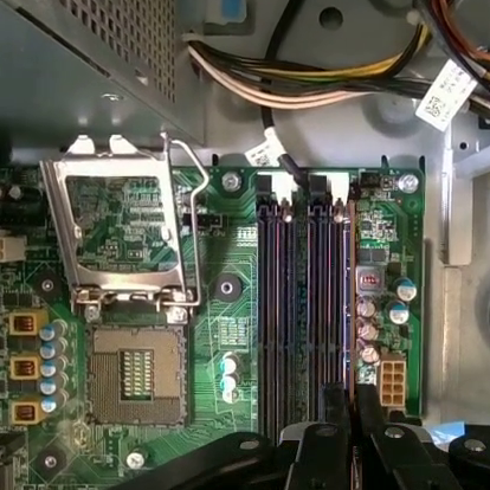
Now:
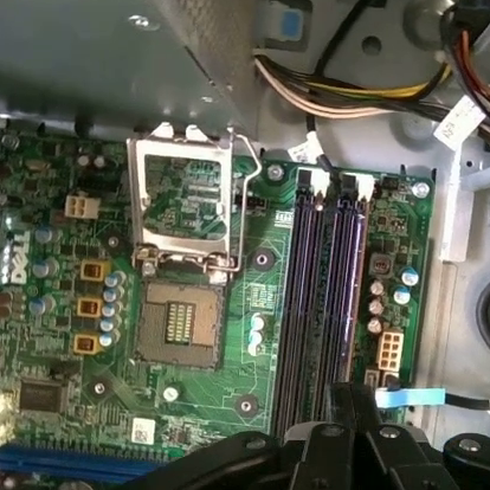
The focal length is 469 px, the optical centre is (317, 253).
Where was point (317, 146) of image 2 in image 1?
[278, 144]
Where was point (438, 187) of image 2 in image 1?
[429, 178]
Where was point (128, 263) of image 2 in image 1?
[68, 309]
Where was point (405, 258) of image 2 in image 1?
[398, 268]
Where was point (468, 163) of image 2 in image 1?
[461, 146]
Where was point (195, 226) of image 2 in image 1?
[143, 256]
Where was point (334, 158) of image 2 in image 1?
[300, 156]
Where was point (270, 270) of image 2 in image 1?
[238, 299]
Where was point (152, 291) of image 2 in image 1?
[99, 340]
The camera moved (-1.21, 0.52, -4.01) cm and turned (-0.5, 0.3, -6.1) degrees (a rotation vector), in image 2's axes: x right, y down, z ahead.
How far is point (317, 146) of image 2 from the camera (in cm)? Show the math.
In image 1: (278, 144)
Lens distortion: small
Without the rotation = (278, 144) rotated by (0.5, -0.3, 6.1) degrees = (287, 136)
Shift in x = 287 - 317 = -30 px
Pixels from centre = 287 - 317 = -30 px
Depth = (focal length · move right - pixels from centre · move ahead) / shift = (469 · (-1.21) - (-30) · (-4.01)) / (-30) = (-567.49 - 120.3) / (-30) = -687.79 / (-30) = 22.9 cm
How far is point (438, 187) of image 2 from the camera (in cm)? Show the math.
In image 1: (429, 178)
Lens distortion: small
Without the rotation = (429, 178) rotated by (0.5, -0.3, 6.1) degrees = (434, 186)
Shift in x = 434 - 438 = -4 px, too small to triangulate
Depth by eye ≈ 24.0 cm
